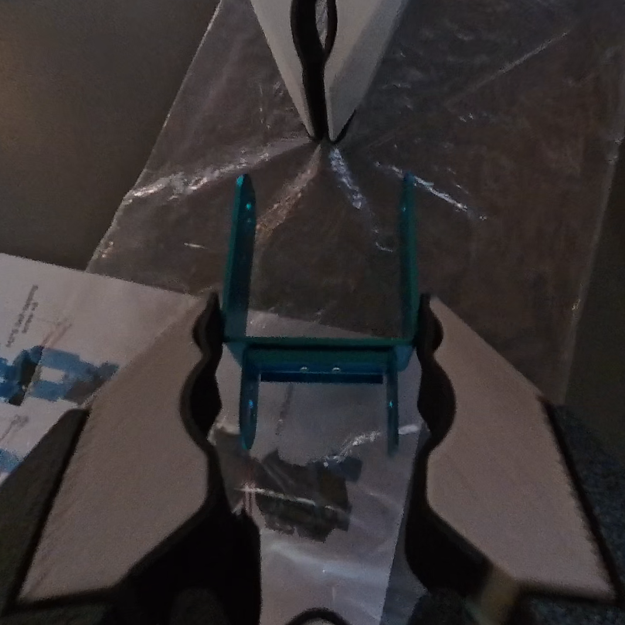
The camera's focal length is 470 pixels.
From where the camera stands, is point (70, 566) or the table at (36, 97) closer?
point (70, 566)
Tell me the distance from the viewpoint to the blue metal bracket at (310, 355). Give it in cm. Digits only.
13.1
Point (373, 525) vs point (265, 245), which is nearer the lens?
point (373, 525)
What distance is point (61, 564) from the camera at (cm)? Digits only.
6.2
Pick the nearer of point (387, 548) and point (72, 86).
point (387, 548)
camera to point (503, 231) distance pls
Give it in cm. Digits only.
17.2
